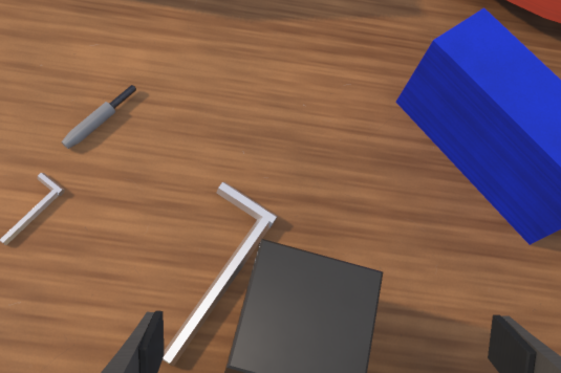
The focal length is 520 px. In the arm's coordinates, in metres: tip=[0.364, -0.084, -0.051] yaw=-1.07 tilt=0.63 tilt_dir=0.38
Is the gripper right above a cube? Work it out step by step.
Cube: at (305, 314)
Spot straight below the gripper: (303, 349)
Gap right in the image ≈ 0.001 m
Gap up in the image ≈ 0.013 m
Image right, in the arm's axes = (cos(yaw), sin(yaw)) = (cos(-1.07), sin(-1.07)) = (0.480, -0.877)
Image up, in the arm's axes = (-sin(yaw), cos(yaw)) = (0.877, 0.480)
Move = gap right × image right + gap up × image up = 0.001 × (0.480, -0.877) + 0.013 × (0.877, 0.480) = (0.012, 0.005) m
Target = tip + move = (0.364, -0.084) + (0.012, 0.005) = (0.376, -0.079) m
Length of the move = √(0.012² + 0.005²) = 0.013 m
Lined up (within 0.02 m)? 0.013 < 0.02, so yes
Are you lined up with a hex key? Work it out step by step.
Hex key: at (225, 271)
Spot straight below the gripper: (303, 349)
Gap right in the image ≈ -0.029 m
Gap up in the image ≈ 0.040 m
Image right, in the arm's axes = (cos(yaw), sin(yaw)) = (cos(-1.07), sin(-1.07)) = (0.480, -0.877)
Image up, in the arm's axes = (-sin(yaw), cos(yaw)) = (0.877, 0.480)
Move = gap right × image right + gap up × image up = -0.029 × (0.480, -0.877) + 0.040 × (0.877, 0.480) = (0.021, 0.045) m
Target = tip + move = (0.364, -0.084) + (0.021, 0.045) = (0.385, -0.039) m
Length of the move = √(0.021² + 0.045²) = 0.050 m
Lined up (within 0.02 m)? 0.050 ≥ 0.02, so no
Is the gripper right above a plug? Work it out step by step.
Plug: at (95, 119)
Spot straight below the gripper: (303, 349)
Gap right in the image ≈ -0.103 m
Gap up in the image ≈ 0.119 m
Image right, in the arm's axes = (cos(yaw), sin(yaw)) = (cos(-1.07), sin(-1.07)) = (0.480, -0.877)
Image up, in the arm's axes = (-sin(yaw), cos(yaw)) = (0.877, 0.480)
Move = gap right × image right + gap up × image up = -0.103 × (0.480, -0.877) + 0.119 × (0.877, 0.480) = (0.055, 0.147) m
Target = tip + move = (0.364, -0.084) + (0.055, 0.147) = (0.419, 0.063) m
Length of the move = √(0.055² + 0.147²) = 0.157 m
Lined up (within 0.02 m)? 0.157 ≥ 0.02, so no
